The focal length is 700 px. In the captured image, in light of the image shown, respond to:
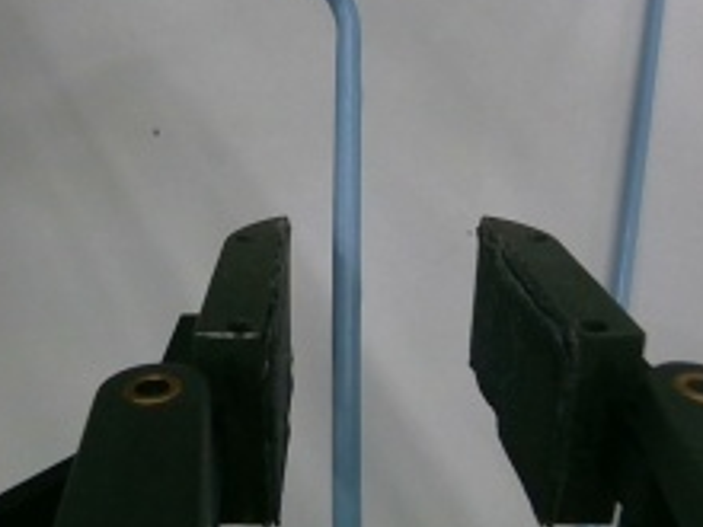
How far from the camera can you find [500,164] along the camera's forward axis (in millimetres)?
187

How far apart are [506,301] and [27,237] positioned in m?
0.14

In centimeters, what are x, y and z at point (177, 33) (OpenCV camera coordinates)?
(-5.4, -7.1, 20.9)

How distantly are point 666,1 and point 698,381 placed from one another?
180mm

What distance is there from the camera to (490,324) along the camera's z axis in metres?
0.10

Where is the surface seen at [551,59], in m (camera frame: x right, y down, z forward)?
(0.058, -0.060, 0.203)

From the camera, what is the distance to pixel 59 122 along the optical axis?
7.67 inches

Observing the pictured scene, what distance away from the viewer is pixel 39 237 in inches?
7.02

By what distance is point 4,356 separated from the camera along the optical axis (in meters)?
0.16

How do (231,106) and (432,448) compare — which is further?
(231,106)

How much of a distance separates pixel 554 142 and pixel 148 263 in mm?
113

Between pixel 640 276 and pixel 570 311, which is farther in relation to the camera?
pixel 640 276

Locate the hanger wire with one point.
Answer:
(346, 138)

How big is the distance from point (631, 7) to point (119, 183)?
161 millimetres

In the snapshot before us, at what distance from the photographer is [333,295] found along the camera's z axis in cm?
16.9

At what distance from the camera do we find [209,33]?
0.21 m

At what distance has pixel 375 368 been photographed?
0.16 m
